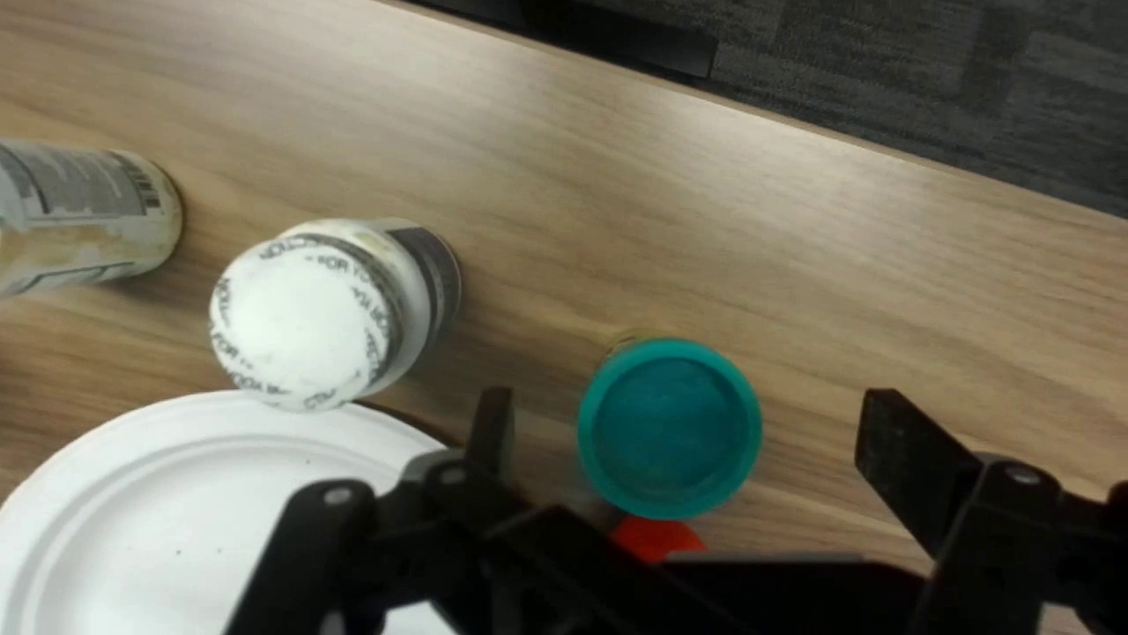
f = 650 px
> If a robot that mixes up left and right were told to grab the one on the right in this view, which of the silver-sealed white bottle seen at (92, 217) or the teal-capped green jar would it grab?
The silver-sealed white bottle
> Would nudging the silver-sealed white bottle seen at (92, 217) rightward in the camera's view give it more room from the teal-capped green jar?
No
